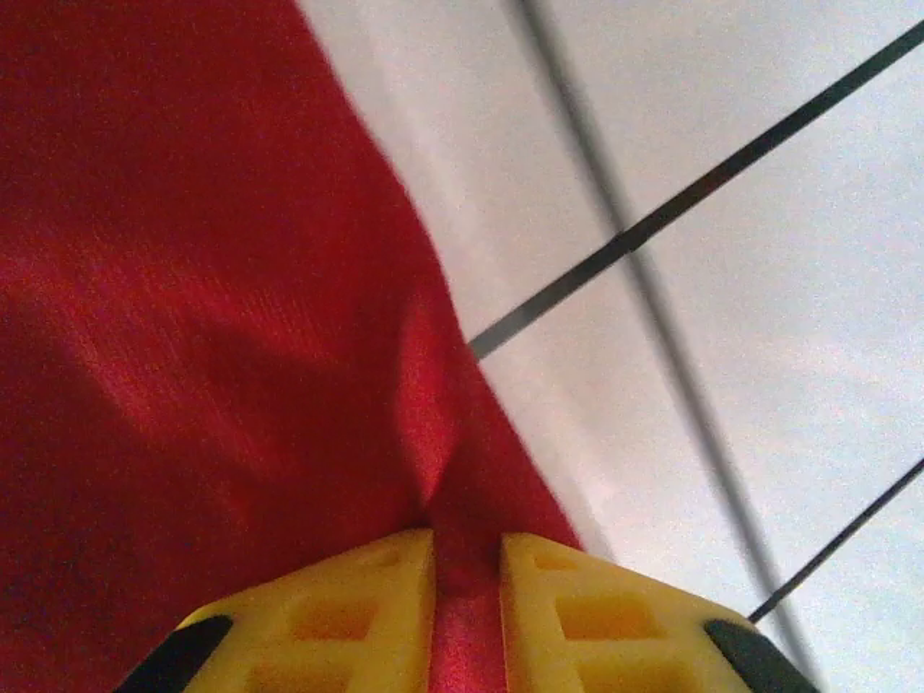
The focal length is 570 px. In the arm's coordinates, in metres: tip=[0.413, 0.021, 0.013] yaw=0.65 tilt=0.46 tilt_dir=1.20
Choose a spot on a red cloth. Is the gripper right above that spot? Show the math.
Red cloth: at (186, 289)
Spot straight below the gripper: (467, 557)
Offset right in the picture ≈ -0.038 m
Offset up in the picture ≈ 0.046 m
Picture right, in the arm's axes = (cos(yaw), sin(yaw)) = (cos(0.65), sin(0.65)) = (0.796, 0.605)
Picture up, in the arm's axes = (-sin(yaw), cos(yaw)) = (-0.605, 0.796)
Move = offset right × picture right + offset up × picture up = -0.038 × (0.796, 0.605) + 0.046 × (-0.605, 0.796) = (-0.058, 0.014) m
New position = tip + move = (0.413, 0.021) + (-0.058, 0.014) = (0.355, 0.035) m
Length of the move = √((-0.058)² + 0.014²) = 0.060 m
Lined up (within 0.02 m)? 0.060 ≥ 0.02, so no
